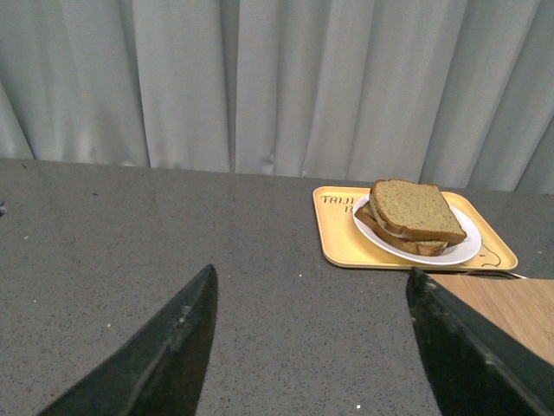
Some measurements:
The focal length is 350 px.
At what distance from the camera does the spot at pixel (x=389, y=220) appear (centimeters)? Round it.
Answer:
51 centimeters.
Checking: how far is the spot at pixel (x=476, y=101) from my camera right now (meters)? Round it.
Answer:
0.65 meters.
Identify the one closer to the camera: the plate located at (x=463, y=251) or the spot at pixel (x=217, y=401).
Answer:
The spot at pixel (x=217, y=401).
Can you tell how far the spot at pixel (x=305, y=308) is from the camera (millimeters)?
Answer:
441 millimeters.
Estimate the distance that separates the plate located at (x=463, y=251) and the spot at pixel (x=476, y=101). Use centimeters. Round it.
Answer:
32 centimeters.
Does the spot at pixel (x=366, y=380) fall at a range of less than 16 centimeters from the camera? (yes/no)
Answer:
No.
